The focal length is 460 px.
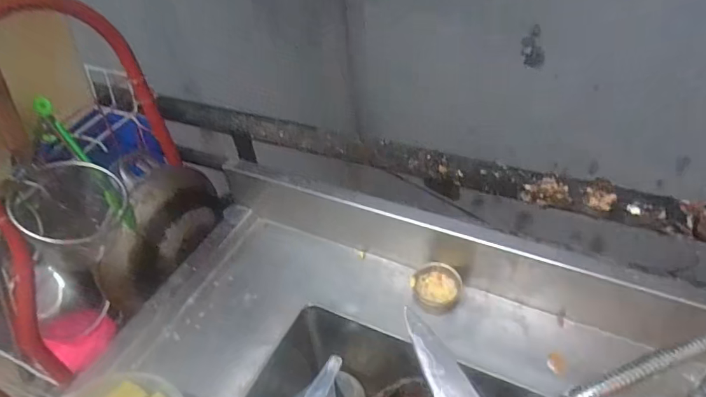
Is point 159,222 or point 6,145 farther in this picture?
point 159,222

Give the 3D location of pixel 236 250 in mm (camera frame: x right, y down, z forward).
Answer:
(-204, 92, 808)

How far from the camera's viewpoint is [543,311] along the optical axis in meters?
0.695

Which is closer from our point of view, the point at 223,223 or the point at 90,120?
the point at 90,120

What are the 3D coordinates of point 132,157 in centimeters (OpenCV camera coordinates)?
(-36.8, -6.9, 76.9)

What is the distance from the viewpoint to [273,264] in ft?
2.582

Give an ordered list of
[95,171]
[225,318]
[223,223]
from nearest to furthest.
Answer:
1. [95,171]
2. [225,318]
3. [223,223]

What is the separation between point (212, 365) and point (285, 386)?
13.4 cm

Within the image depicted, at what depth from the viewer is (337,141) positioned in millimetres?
734

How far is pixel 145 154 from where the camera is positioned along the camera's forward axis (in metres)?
0.785

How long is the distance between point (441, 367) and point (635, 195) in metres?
0.384

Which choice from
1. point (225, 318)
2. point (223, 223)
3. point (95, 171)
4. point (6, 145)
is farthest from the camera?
point (223, 223)

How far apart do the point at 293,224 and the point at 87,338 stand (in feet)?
1.349

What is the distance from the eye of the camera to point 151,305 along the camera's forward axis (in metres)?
0.718

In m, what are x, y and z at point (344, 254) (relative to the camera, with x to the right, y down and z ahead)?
(-0.015, 0.098, 0.799)

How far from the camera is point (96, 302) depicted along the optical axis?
0.840 m

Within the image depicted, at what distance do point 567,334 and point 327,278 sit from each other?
0.372m

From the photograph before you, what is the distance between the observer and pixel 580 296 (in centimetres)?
68.7

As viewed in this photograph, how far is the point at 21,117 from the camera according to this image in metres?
0.584

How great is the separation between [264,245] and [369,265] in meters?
0.190

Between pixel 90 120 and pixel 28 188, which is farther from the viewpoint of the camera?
pixel 90 120

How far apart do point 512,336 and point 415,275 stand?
6.49 inches

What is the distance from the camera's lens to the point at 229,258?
79.8 centimetres
